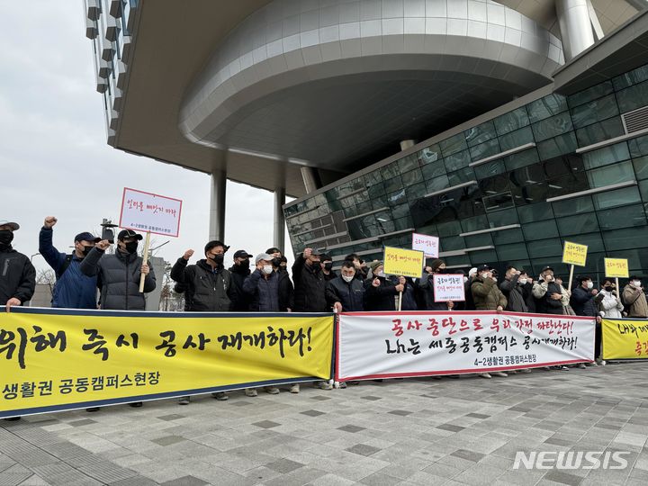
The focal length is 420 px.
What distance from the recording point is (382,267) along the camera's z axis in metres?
7.43

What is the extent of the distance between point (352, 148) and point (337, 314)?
3027 centimetres

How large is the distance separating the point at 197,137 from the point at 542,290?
2856cm

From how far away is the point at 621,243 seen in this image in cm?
1812

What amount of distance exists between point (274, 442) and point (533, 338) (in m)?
6.04

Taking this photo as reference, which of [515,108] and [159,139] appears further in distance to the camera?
[159,139]

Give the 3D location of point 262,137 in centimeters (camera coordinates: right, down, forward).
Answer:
(-468, -804, 3200)

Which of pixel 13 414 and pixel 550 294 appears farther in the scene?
pixel 550 294

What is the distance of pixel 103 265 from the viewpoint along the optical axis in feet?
16.9

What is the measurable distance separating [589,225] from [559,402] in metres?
17.1

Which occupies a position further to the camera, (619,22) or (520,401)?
(619,22)

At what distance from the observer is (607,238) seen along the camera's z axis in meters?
18.7

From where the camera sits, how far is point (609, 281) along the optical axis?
37.5 ft

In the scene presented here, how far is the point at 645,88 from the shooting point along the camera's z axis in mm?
17156

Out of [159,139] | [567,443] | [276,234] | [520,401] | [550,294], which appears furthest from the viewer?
[276,234]

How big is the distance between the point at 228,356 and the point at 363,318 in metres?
2.06

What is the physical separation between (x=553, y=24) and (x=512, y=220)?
38.3 feet

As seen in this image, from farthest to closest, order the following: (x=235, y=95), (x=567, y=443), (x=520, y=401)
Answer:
(x=235, y=95), (x=520, y=401), (x=567, y=443)

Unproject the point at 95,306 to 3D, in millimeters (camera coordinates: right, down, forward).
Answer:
(-2929, 815, 5406)

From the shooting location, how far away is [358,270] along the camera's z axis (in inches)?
313

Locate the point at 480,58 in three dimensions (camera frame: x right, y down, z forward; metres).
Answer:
(8.13, -9.58, 21.92)

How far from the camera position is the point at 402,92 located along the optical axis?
83.3 ft

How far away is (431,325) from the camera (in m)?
6.61
